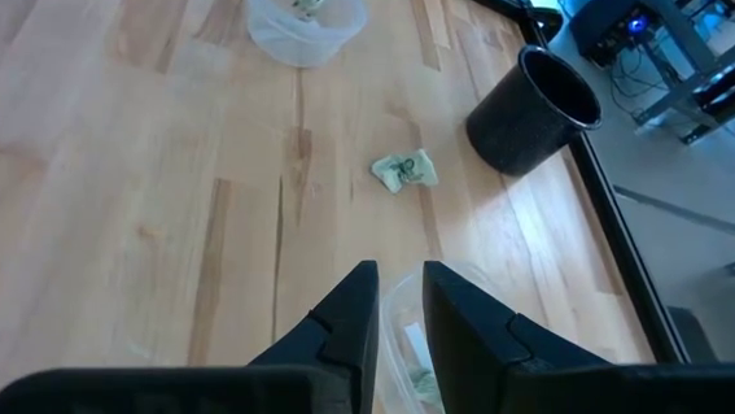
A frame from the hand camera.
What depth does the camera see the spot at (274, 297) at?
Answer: That's 25.3 centimetres.
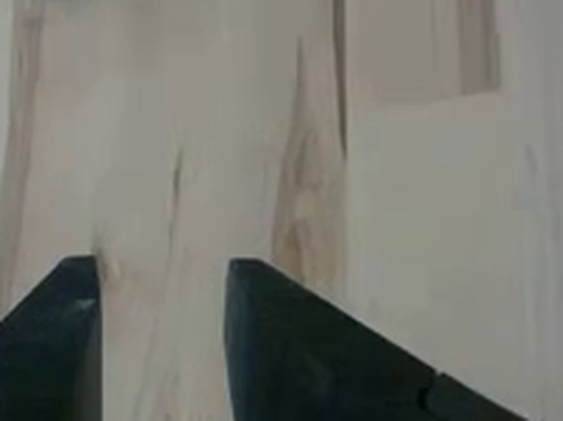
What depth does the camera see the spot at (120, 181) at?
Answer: That's 29.9 centimetres.
